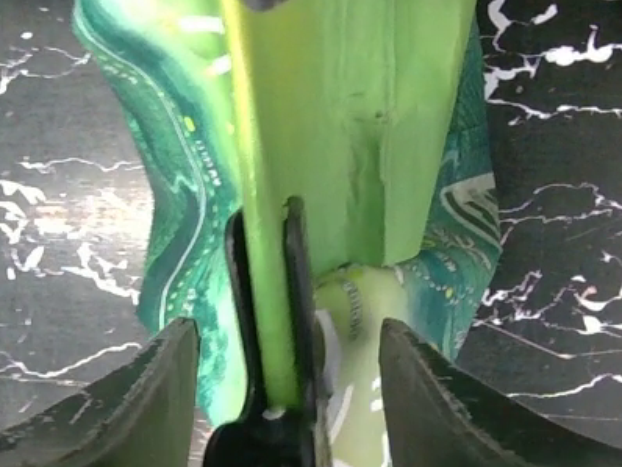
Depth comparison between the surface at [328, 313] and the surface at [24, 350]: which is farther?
surface at [24, 350]
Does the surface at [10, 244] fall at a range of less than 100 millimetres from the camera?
nope
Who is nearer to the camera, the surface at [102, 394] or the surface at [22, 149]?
surface at [102, 394]
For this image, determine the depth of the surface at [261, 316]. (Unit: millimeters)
112
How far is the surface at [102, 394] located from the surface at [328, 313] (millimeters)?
56
